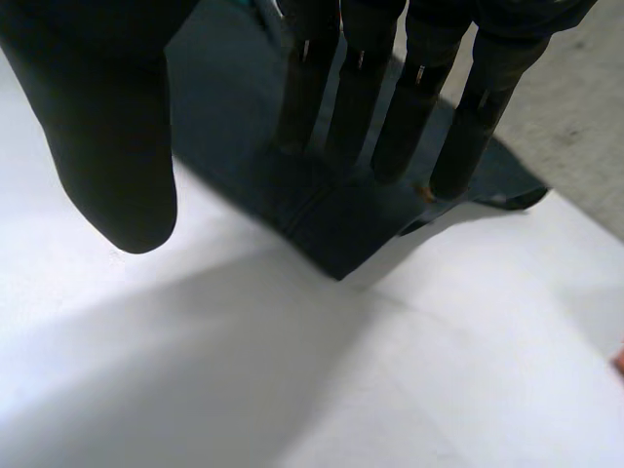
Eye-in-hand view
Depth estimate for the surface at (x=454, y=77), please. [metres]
0.621 m.
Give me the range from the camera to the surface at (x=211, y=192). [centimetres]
21.3 cm.
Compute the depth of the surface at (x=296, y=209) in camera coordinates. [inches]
8.4 in.
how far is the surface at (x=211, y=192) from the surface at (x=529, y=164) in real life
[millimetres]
538 mm.
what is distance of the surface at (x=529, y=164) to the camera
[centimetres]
57.6 cm.
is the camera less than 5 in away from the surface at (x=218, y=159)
Nope.
